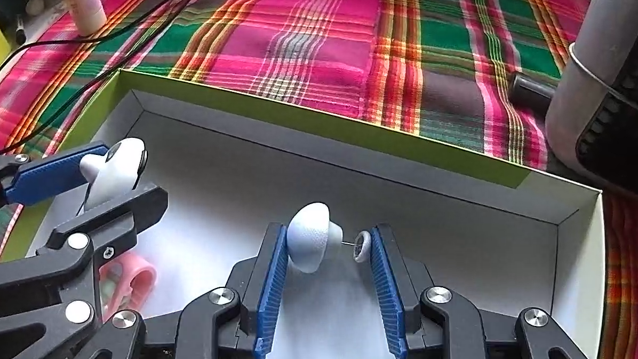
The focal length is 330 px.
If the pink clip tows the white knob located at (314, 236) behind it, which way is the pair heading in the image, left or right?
left

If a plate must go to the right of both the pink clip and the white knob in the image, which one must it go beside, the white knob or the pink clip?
the white knob

